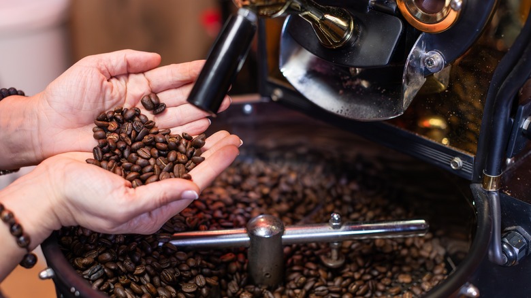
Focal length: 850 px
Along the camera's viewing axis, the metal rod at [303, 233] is 81.1cm out.
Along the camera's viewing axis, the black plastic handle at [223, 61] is 67.1cm out.
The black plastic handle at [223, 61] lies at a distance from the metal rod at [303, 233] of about 21.6cm.
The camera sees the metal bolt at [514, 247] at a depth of 74.1cm.
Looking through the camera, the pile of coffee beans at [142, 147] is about 82.5cm away.
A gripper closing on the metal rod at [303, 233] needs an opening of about 1.6cm.
